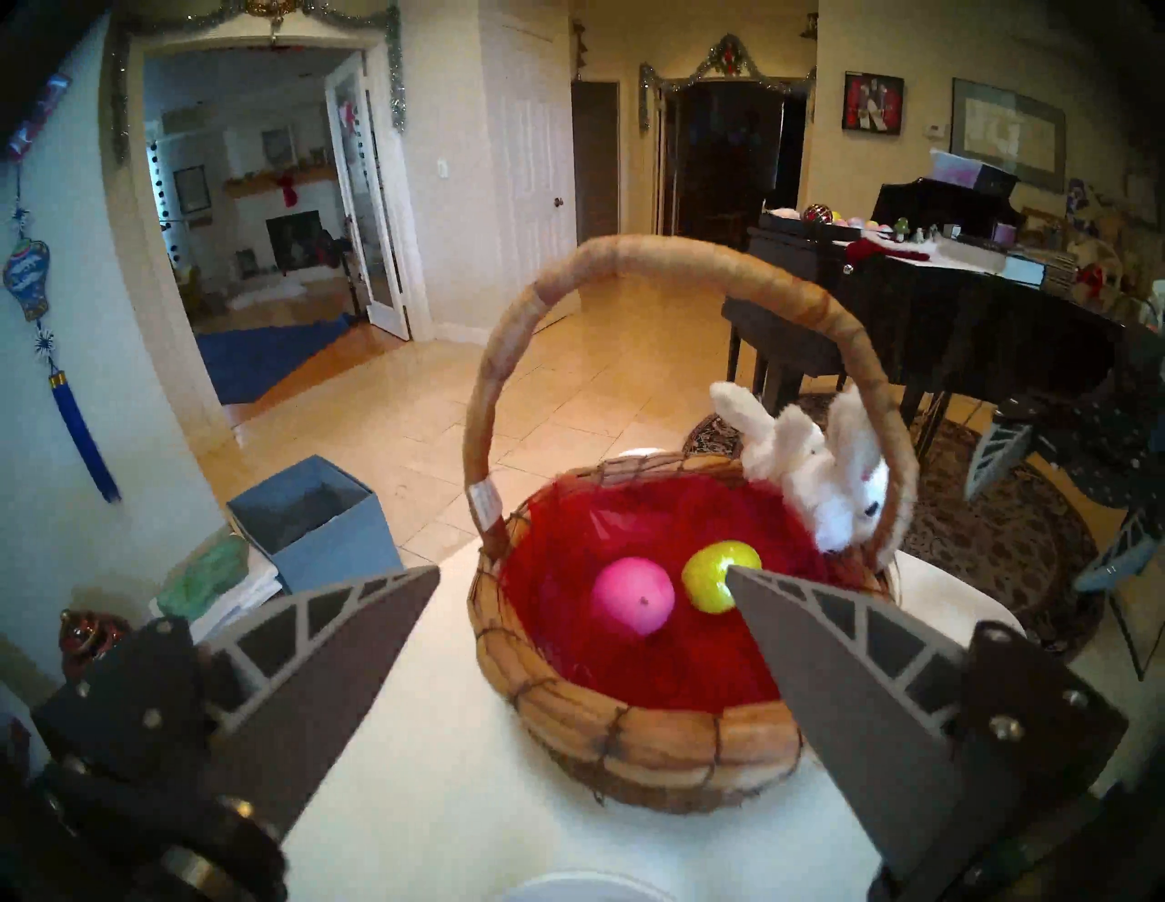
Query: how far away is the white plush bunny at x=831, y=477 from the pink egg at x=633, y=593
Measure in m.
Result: About 0.126 m apart.
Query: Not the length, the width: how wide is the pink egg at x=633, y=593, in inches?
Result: Best guess: 1.5 in.
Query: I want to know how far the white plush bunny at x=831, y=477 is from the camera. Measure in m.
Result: Maybe 0.233 m.
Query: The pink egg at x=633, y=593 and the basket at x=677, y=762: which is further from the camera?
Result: That would be the pink egg.
